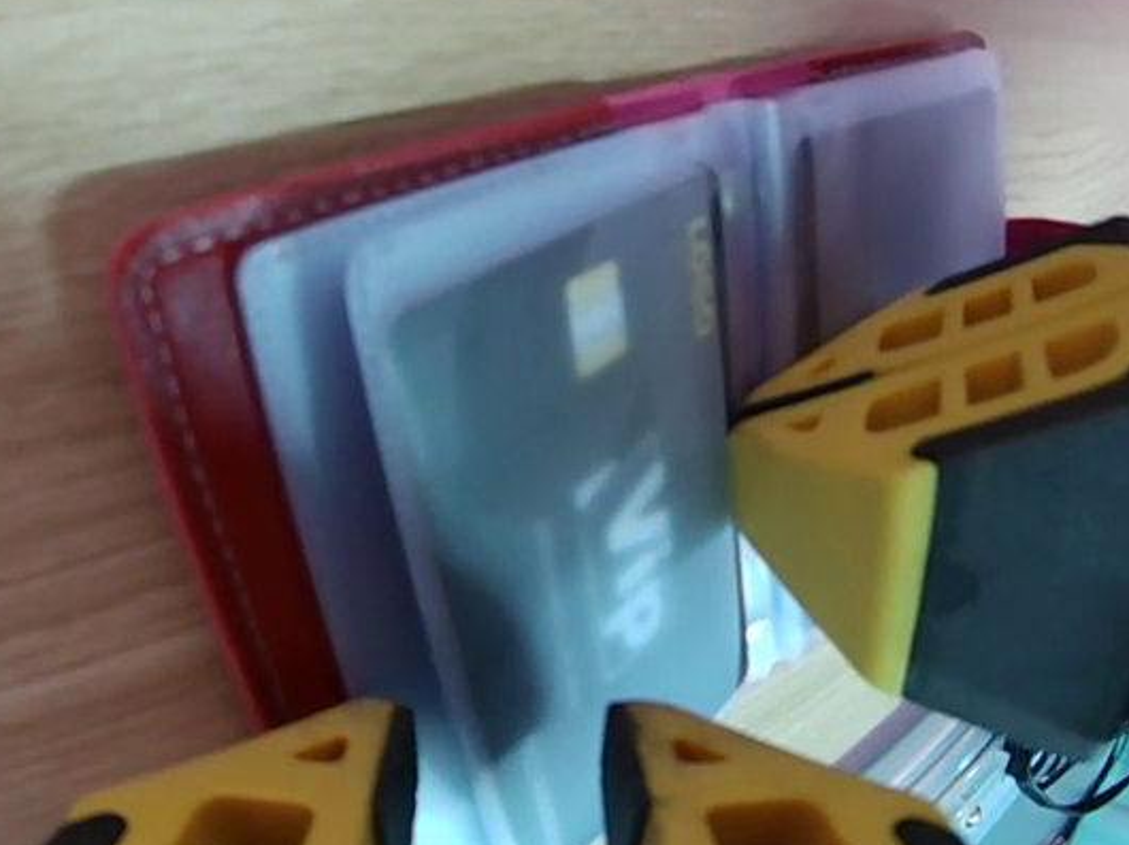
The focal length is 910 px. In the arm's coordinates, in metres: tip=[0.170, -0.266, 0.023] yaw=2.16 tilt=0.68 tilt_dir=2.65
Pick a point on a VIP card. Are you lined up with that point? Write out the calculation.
VIP card: at (571, 479)
Spot straight below the gripper: (479, 709)
Gap right in the image ≈ 0.014 m
Gap up in the image ≈ 0.026 m
Image right, in the arm's axes = (cos(yaw), sin(yaw)) = (cos(2.16), sin(2.16)) = (-0.556, 0.831)
Image up, in the arm's axes = (-sin(yaw), cos(yaw)) = (-0.831, -0.556)
Move = gap right × image right + gap up × image up = 0.014 × (-0.556, 0.831) + 0.026 × (-0.831, -0.556) = (-0.029, -0.003) m
Target = tip + move = (0.170, -0.266) + (-0.029, -0.003) = (0.141, -0.269) m
Distance to move = √((-0.029)² + (-0.003)²) = 0.029 m
Lined up (within 0.02 m)? 0.029 ≥ 0.02, so no
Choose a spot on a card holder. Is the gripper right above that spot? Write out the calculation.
Card holder: at (180, 354)
Spot straight below the gripper: (479, 709)
Gap right in the image ≈ -0.028 m
Gap up in the image ≈ 0.044 m
Image right, in the arm's axes = (cos(yaw), sin(yaw)) = (cos(2.16), sin(2.16)) = (-0.556, 0.831)
Image up, in the arm's axes = (-sin(yaw), cos(yaw)) = (-0.831, -0.556)
Move = gap right × image right + gap up × image up = -0.028 × (-0.556, 0.831) + 0.044 × (-0.831, -0.556) = (-0.021, -0.048) m
Target = tip + move = (0.170, -0.266) + (-0.021, -0.048) = (0.149, -0.314) m
Distance to move = √((-0.021)² + (-0.048)²) = 0.052 m
Lined up (within 0.02 m)? 0.052 ≥ 0.02, so no
